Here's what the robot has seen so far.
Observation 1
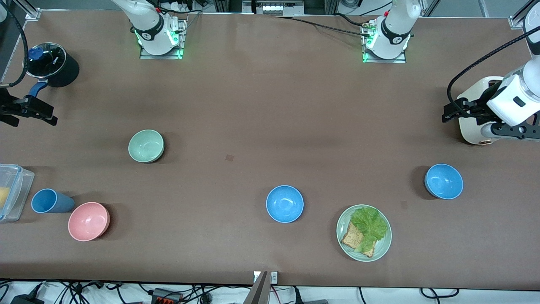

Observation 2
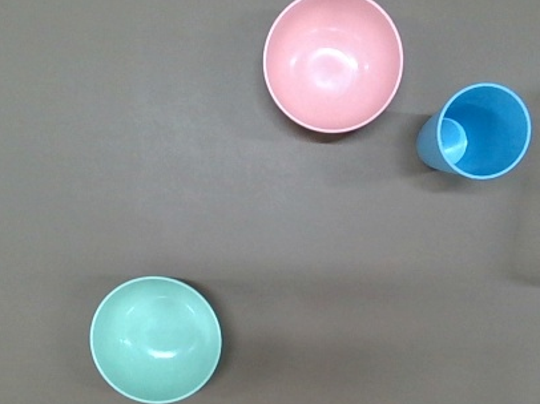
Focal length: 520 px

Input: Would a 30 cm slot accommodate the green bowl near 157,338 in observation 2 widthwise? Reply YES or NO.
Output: YES
